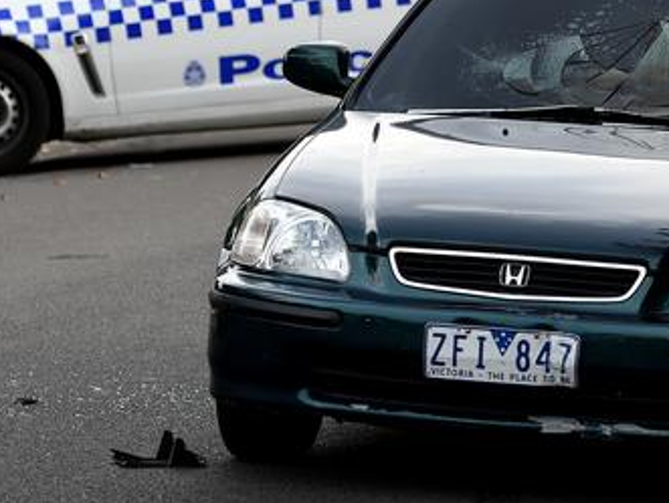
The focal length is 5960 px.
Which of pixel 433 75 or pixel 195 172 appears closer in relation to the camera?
pixel 433 75

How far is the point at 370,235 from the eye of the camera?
14.6m

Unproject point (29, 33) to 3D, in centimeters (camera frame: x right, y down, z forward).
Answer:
(-158, -113, 3099)

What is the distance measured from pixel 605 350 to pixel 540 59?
265cm

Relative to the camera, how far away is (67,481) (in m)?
15.4

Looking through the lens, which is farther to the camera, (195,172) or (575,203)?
(195,172)

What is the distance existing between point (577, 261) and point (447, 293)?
336 millimetres

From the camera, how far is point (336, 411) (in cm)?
1471

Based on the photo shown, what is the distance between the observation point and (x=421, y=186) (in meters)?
14.9

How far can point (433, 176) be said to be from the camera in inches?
591

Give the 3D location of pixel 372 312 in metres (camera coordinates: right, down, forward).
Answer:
(0.09, 0.15, 14.43)

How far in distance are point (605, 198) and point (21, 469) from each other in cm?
196

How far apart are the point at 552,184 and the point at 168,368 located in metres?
4.36

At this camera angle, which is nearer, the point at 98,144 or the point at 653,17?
the point at 653,17

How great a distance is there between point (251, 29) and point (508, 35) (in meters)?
14.9

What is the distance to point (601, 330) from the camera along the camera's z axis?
1411 cm

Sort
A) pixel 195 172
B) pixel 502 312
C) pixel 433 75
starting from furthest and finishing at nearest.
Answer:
pixel 195 172 > pixel 433 75 > pixel 502 312

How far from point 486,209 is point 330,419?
6.04 ft

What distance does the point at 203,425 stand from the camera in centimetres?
1708

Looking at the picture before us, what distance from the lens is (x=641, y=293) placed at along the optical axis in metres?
14.2

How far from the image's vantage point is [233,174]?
105 feet

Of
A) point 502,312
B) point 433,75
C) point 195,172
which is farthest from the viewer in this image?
point 195,172

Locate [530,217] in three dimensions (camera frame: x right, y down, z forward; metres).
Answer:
(0.48, -0.08, 14.44)
